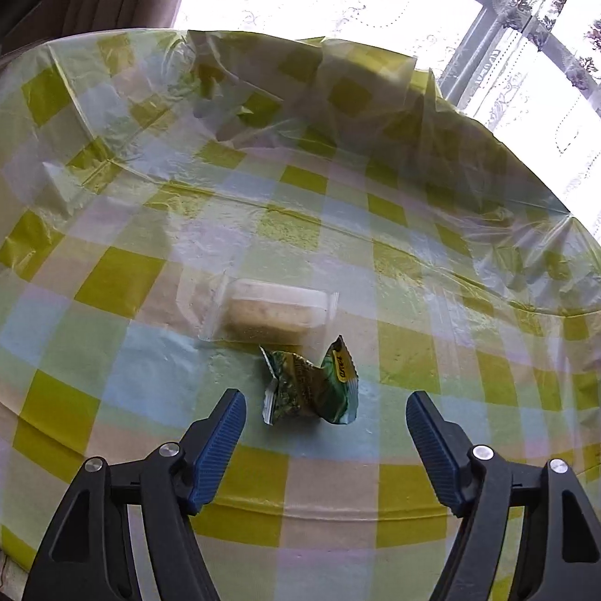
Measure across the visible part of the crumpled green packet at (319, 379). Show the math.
Real size ≈ 4.6 cm
Edges: (270, 381), (358, 379)
Apparent size = sqrt((358 - 270)^2 + (381 - 379)^2) = 88 px
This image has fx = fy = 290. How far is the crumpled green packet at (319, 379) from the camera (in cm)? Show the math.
Depth = focal length * real size / apparent size = 290 * 4.6 / 88 = 15.2 cm
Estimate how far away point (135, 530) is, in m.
0.089
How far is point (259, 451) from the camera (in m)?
0.139
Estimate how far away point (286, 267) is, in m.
0.223
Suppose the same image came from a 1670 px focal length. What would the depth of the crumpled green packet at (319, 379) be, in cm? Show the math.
Depth = focal length * real size / apparent size = 1670 * 4.6 / 88 = 87.3 cm
